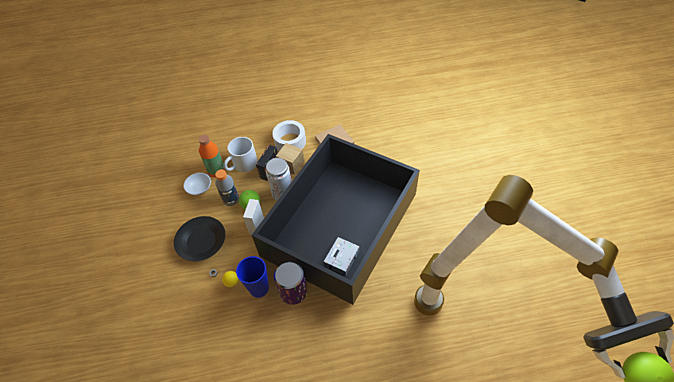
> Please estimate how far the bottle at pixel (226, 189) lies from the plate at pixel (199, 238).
~0.16 m
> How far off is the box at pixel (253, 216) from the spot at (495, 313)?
~0.69 m
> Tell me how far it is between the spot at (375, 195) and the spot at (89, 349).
~0.87 m
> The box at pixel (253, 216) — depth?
~1.31 m
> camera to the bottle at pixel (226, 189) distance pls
~1.37 m
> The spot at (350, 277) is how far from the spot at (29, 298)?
~0.88 m
